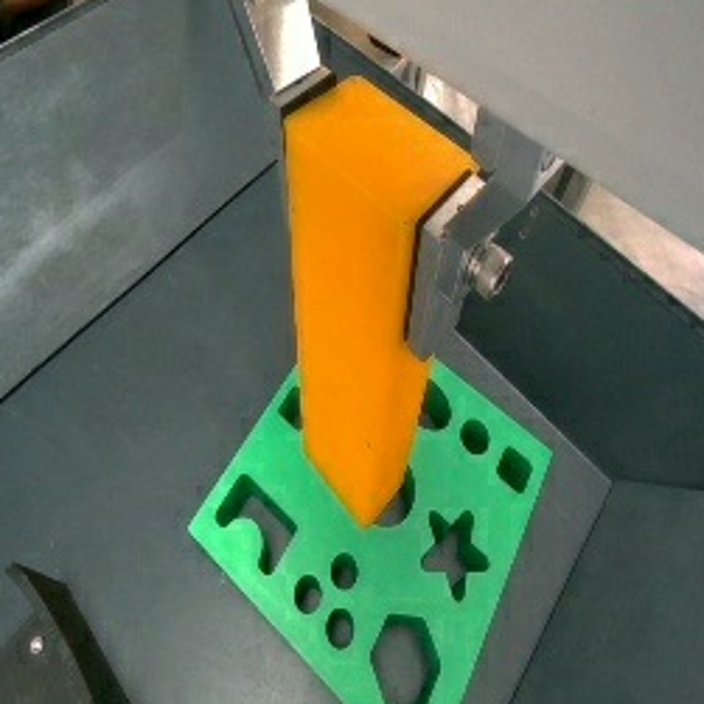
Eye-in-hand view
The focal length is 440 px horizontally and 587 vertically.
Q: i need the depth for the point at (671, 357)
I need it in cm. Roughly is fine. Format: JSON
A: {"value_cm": 37}
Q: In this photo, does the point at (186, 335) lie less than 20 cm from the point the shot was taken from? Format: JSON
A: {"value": false}
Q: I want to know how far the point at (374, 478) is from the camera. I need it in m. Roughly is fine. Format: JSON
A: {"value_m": 0.20}
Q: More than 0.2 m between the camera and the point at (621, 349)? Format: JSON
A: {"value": true}
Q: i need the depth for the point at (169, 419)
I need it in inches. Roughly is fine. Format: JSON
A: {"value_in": 18}
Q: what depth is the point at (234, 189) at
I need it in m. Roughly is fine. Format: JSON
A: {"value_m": 0.56}
